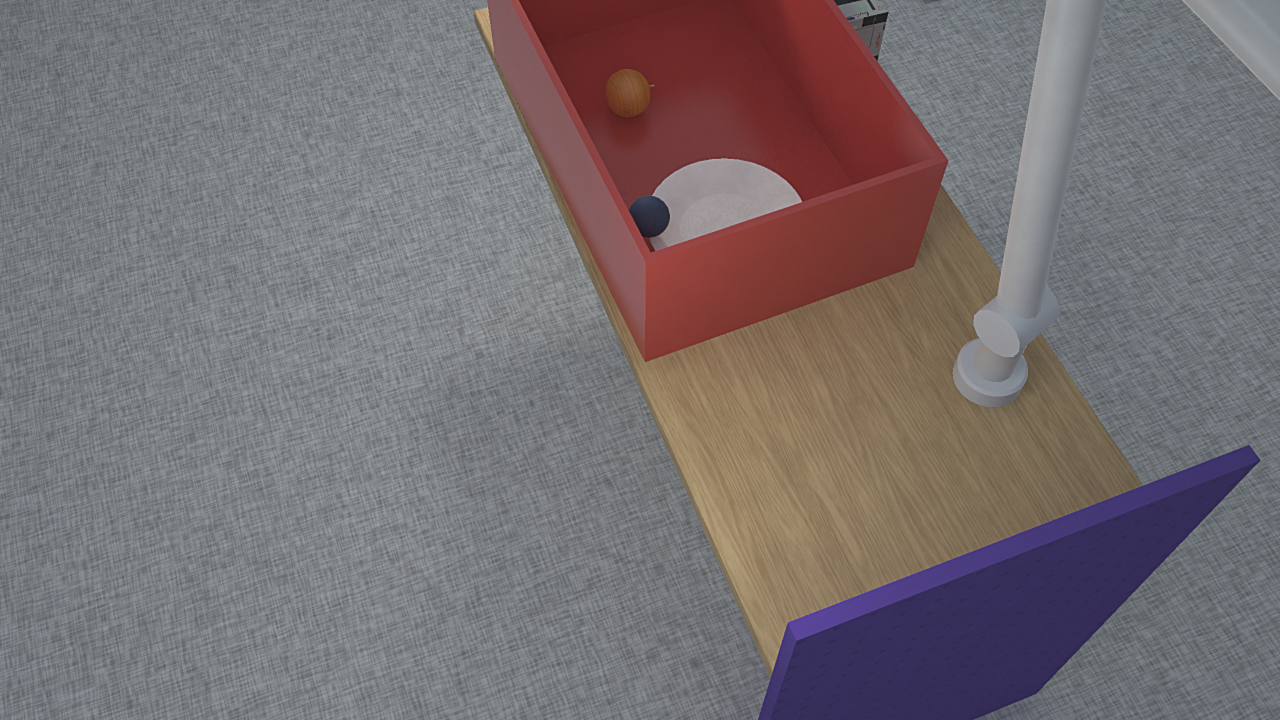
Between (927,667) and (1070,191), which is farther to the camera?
(1070,191)

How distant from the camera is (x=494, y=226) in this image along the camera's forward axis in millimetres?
2521

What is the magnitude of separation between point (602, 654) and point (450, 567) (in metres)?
0.31

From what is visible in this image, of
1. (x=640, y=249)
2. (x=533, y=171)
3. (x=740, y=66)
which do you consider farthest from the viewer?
(x=533, y=171)

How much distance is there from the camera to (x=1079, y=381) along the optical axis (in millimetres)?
2326

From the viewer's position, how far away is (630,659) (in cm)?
204.0

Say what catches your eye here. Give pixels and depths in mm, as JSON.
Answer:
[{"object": "ball", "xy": [650, 215], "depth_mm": 1612}]

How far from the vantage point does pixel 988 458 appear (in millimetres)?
1511

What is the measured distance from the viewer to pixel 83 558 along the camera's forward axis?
7.001 ft

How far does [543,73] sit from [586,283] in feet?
2.93

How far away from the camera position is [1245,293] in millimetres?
2434

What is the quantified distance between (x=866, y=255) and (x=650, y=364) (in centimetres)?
31.6

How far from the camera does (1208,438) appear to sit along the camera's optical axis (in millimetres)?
2261

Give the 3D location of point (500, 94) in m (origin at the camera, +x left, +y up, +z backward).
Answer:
(0.312, 0.594, -2.716)

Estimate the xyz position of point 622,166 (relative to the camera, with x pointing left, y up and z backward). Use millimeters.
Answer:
(25, 280, -1755)

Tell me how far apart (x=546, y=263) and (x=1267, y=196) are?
5.008 ft

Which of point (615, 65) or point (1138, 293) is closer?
point (615, 65)

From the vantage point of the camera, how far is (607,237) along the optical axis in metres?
1.54
